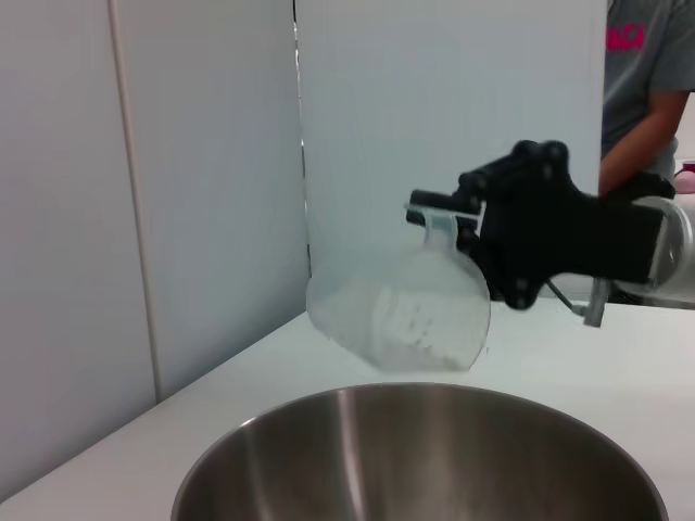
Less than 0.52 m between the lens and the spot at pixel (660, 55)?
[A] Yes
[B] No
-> [B] No
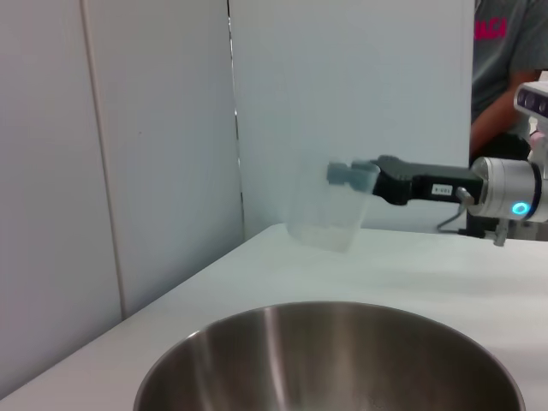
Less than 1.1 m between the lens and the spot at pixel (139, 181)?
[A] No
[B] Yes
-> [B] Yes
